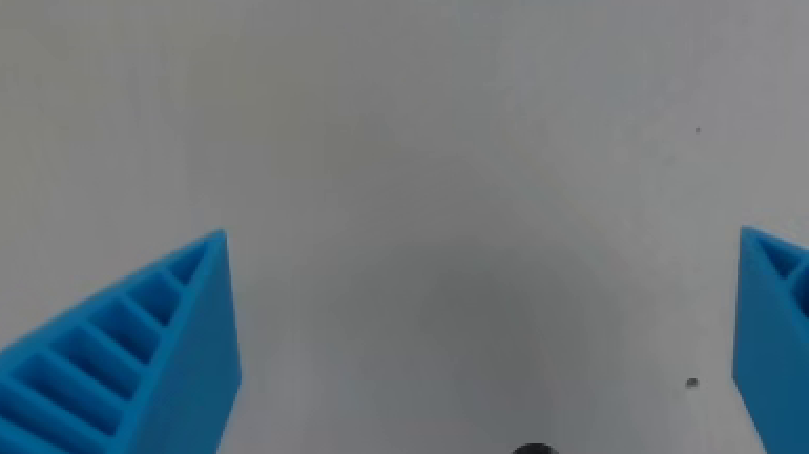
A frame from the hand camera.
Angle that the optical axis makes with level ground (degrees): 66
